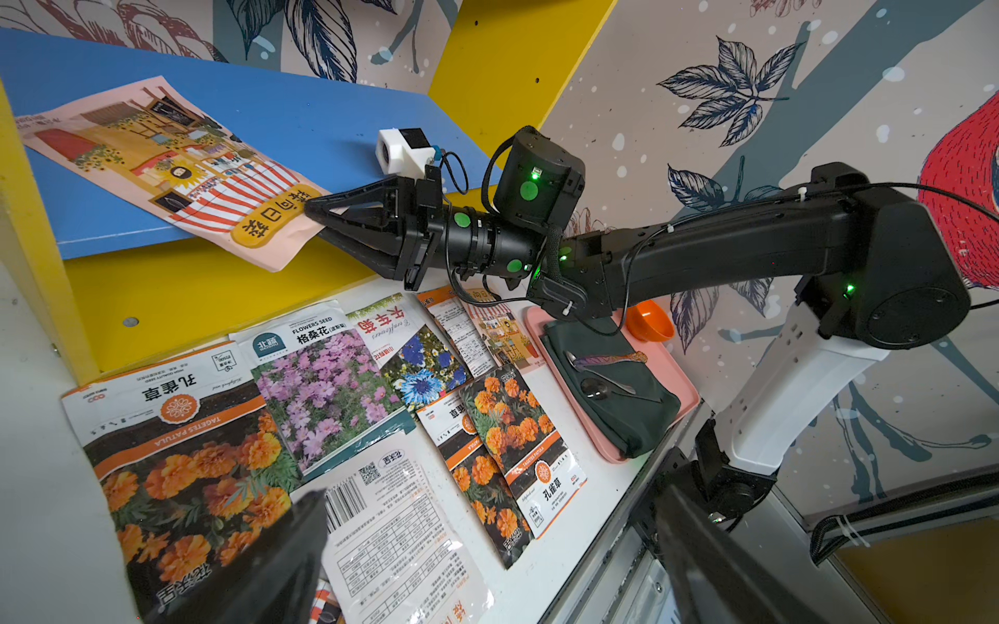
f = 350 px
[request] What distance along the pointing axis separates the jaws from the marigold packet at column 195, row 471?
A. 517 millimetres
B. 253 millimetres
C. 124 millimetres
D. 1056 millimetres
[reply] C. 124 millimetres
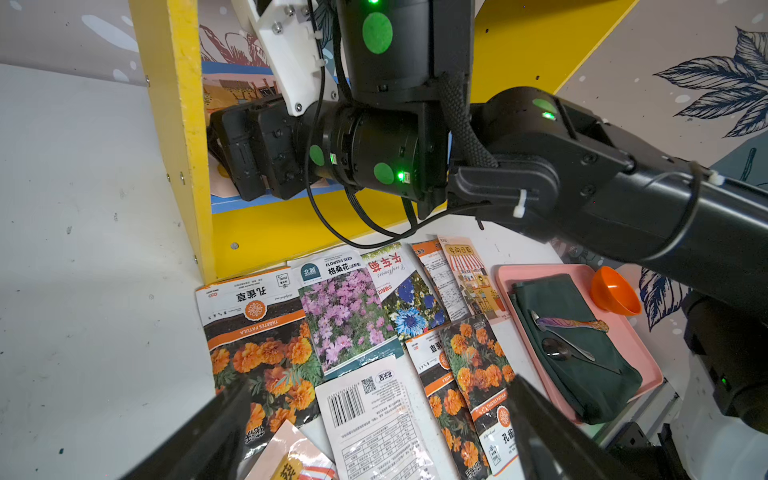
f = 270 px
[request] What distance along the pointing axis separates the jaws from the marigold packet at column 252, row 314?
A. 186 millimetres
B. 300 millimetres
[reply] A. 186 millimetres
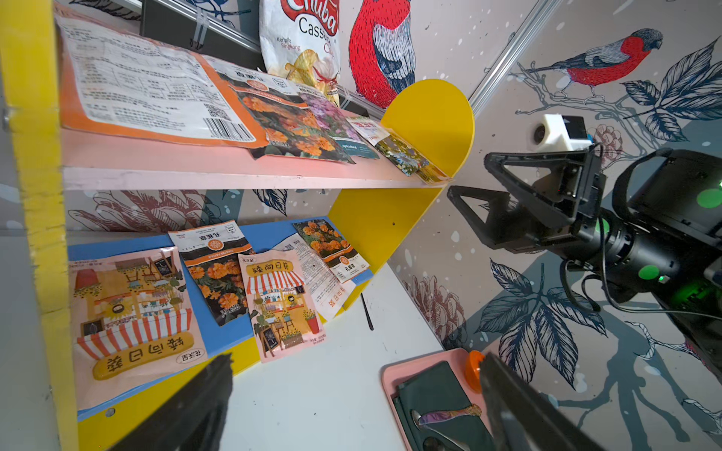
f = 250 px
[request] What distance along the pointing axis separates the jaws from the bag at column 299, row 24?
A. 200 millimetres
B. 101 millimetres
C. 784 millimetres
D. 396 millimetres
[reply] D. 396 millimetres
